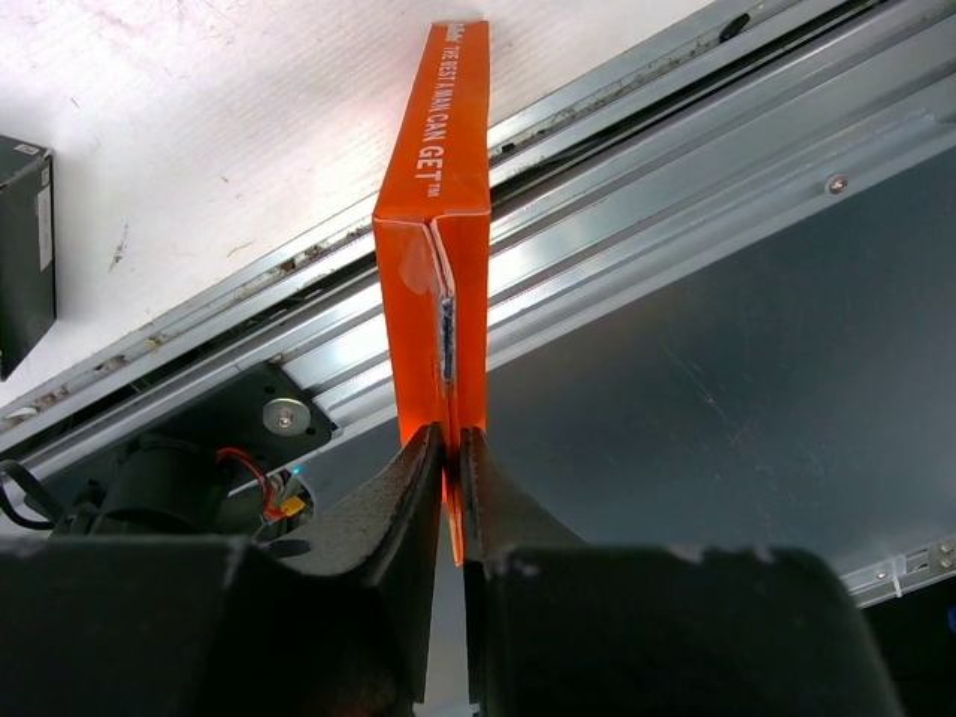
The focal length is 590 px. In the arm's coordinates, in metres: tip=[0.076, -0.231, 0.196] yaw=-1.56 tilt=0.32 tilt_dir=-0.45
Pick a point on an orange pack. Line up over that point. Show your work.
Orange pack: at (433, 209)
Spot straight below the gripper: (418, 198)
Gap right in the picture ≈ -0.003 m
Gap up in the picture ≈ 0.059 m
Picture right, in the arm's axes = (cos(yaw), sin(yaw)) = (cos(-1.56), sin(-1.56)) = (0.011, -1.000)
Picture up, in the arm's axes = (-sin(yaw), cos(yaw)) = (1.000, 0.011)
Move = gap right × picture right + gap up × picture up = -0.003 × (0.011, -1.000) + 0.059 × (1.000, 0.011) = (0.059, 0.004) m
Goal = tip + move = (0.076, -0.231) + (0.059, 0.004) = (0.135, -0.227) m
Distance to move = √(0.059² + 0.004²) = 0.059 m
Lined up before moving (within 0.02 m)? 0.059 ≥ 0.02, so no
